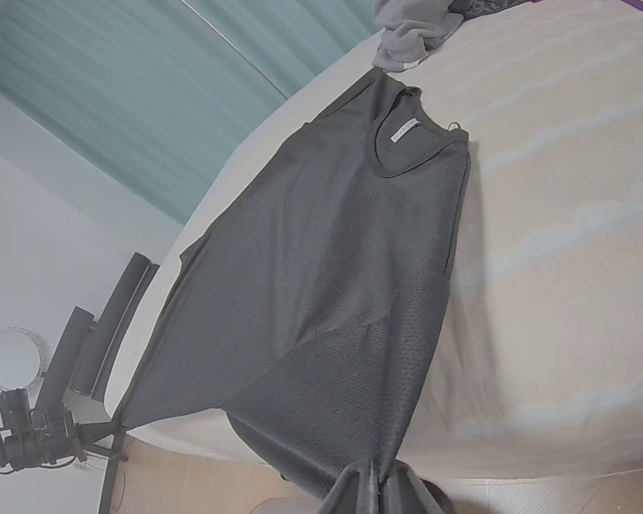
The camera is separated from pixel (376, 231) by 0.195 metres.
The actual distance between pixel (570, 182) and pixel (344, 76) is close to 0.782 metres.
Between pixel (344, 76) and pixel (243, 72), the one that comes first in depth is pixel (344, 76).
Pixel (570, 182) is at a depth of 0.119 metres.
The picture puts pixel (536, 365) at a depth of 0.092 metres.
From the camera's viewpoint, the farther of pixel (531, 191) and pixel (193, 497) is pixel (193, 497).
